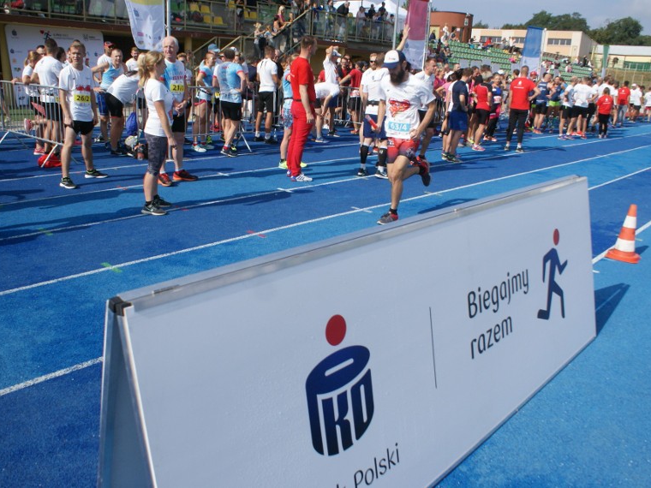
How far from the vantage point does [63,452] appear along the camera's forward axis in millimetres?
2943

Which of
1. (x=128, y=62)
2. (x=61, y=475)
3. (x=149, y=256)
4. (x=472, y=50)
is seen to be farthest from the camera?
(x=472, y=50)

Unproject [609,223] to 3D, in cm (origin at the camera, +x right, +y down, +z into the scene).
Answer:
(454, -34, 852)

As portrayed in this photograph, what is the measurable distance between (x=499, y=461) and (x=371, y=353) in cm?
125

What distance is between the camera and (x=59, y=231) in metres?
6.45

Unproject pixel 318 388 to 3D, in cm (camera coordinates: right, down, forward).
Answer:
(-3, 58, 217)

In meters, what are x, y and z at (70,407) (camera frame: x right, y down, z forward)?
(-1.57, 1.00, 3.34)

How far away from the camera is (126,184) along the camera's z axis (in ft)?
28.9

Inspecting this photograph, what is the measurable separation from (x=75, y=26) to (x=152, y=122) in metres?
15.0

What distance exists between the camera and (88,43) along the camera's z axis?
19591 millimetres

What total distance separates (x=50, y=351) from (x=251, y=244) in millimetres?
2814

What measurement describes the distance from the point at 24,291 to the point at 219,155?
7521mm

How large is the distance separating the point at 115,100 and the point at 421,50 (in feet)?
26.8

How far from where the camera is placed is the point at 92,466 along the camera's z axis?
286 centimetres

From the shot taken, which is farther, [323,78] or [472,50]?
[472,50]

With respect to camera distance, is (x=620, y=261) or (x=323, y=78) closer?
(x=620, y=261)

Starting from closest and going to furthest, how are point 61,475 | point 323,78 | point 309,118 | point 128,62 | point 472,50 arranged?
1. point 61,475
2. point 309,118
3. point 128,62
4. point 323,78
5. point 472,50

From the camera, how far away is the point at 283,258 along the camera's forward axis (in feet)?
6.65

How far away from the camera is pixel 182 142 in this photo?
937 cm

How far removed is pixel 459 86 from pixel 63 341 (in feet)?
32.5

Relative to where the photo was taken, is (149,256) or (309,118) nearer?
(149,256)

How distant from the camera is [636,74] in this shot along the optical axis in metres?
63.7

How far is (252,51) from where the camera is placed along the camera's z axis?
2212 cm
